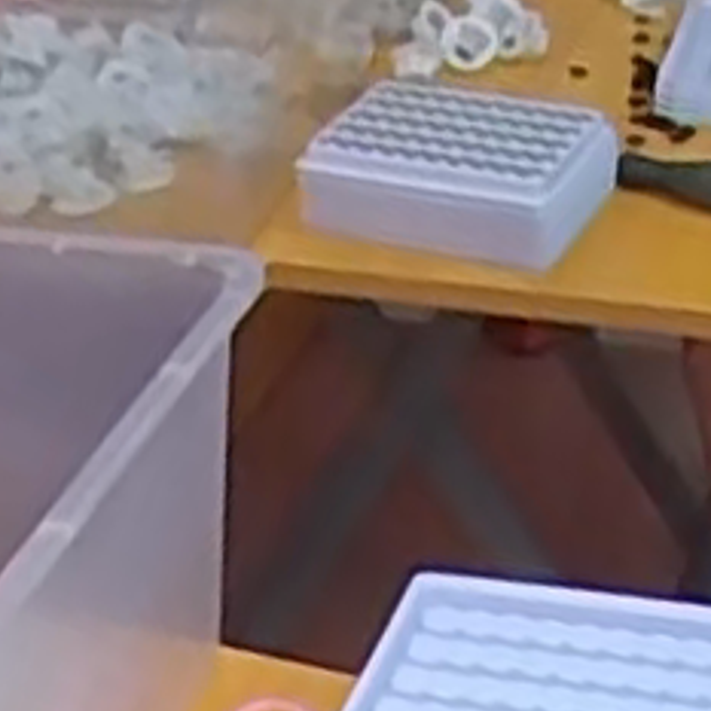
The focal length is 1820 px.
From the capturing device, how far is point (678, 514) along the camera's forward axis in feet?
4.232

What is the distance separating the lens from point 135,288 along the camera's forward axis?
1.901ft

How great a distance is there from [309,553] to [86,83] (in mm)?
494

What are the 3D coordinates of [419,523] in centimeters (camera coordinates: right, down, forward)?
(4.6, 12.1, 130.6)

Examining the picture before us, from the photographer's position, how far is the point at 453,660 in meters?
0.555

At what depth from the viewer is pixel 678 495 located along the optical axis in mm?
1269

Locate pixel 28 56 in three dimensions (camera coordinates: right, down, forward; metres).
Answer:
(-0.173, -0.159, 0.989)

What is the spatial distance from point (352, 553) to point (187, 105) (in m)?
0.488

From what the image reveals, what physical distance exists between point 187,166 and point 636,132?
22.7cm

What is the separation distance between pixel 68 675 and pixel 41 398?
0.308 feet

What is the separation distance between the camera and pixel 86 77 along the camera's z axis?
964 millimetres

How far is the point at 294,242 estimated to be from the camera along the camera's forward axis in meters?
0.864

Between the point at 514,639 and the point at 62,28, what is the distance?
0.550m

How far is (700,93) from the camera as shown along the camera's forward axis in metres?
0.931

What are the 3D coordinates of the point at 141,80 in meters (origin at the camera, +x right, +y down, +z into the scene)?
(-0.109, -0.141, 0.949)

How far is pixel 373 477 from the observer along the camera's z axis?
1.288m

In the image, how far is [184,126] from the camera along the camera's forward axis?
91.6 centimetres
